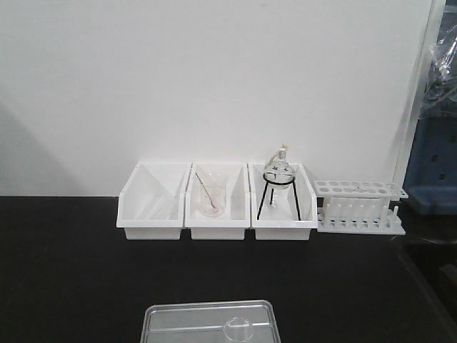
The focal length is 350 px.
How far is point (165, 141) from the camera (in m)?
0.98
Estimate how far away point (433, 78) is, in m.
0.84
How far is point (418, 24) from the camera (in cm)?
84.7
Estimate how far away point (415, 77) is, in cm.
89.7
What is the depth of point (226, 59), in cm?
89.1
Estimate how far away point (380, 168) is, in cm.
101.9
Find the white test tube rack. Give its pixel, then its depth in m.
(353, 206), 0.925 m
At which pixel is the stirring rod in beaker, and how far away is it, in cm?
(210, 198), 98.8 cm
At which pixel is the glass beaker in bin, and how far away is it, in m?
(213, 184), 1.015 m
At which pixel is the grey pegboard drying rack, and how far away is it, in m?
(430, 185), 0.991 m
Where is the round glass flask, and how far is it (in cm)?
(280, 174), 90.6 cm
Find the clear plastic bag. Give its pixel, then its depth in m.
(438, 100), 0.835 m
